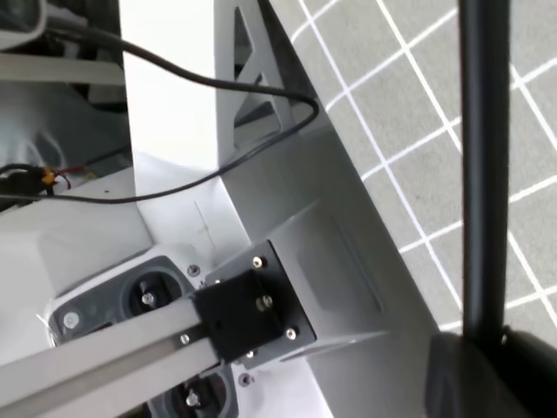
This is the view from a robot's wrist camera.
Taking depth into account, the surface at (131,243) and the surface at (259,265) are 242 millimeters apart.
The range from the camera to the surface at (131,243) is 545 millimeters.
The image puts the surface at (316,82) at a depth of 317 millimeters.
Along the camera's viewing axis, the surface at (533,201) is 258 millimeters out.
